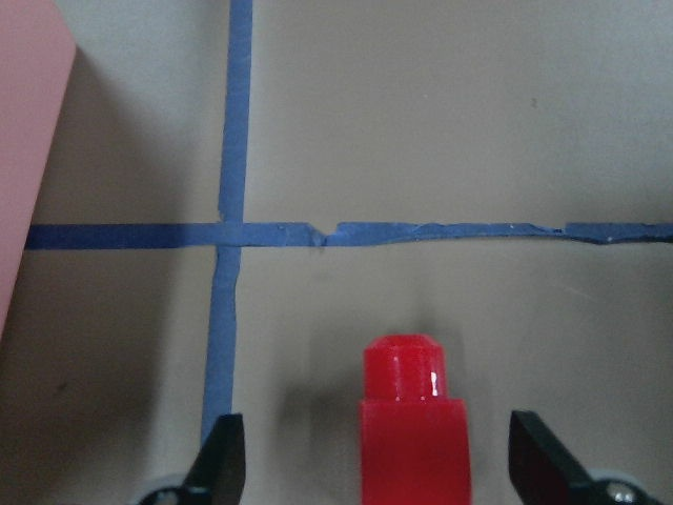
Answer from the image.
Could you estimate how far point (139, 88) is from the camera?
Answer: I'd say 8.2in.
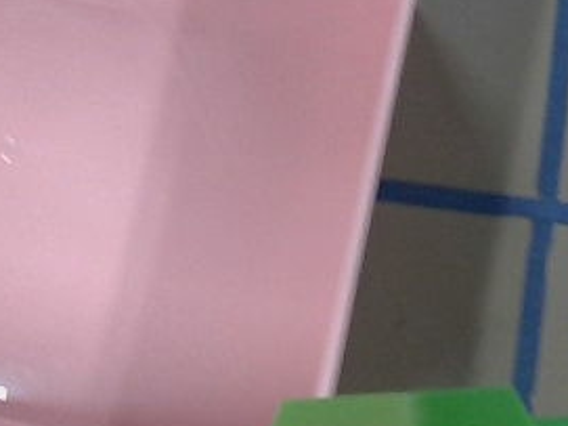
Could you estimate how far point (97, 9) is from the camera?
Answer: I'd say 17.8in.
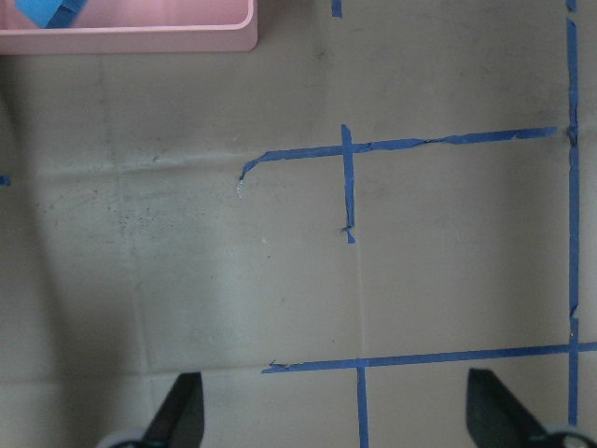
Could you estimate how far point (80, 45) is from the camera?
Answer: I'd say 16.3in.
